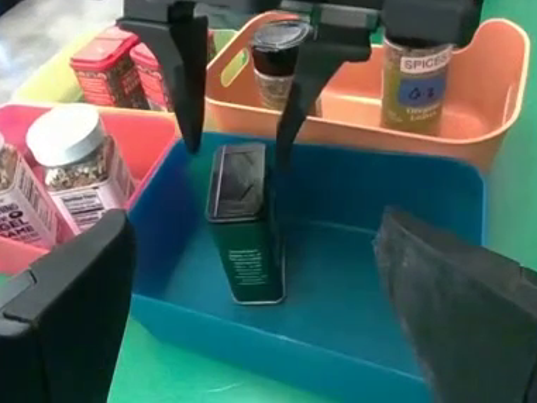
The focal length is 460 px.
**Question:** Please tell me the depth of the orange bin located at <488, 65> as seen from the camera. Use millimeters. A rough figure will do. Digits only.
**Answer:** 335

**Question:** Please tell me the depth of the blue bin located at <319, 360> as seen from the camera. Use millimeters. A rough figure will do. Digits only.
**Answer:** 195

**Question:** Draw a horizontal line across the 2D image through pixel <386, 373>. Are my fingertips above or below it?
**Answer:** above

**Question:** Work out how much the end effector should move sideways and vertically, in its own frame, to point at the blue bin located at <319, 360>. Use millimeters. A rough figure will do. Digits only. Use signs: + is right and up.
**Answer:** [+35, -95]

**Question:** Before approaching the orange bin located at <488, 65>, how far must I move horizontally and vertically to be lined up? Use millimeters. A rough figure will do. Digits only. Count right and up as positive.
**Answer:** [+193, +2]

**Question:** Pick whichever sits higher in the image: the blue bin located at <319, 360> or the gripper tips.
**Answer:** the gripper tips

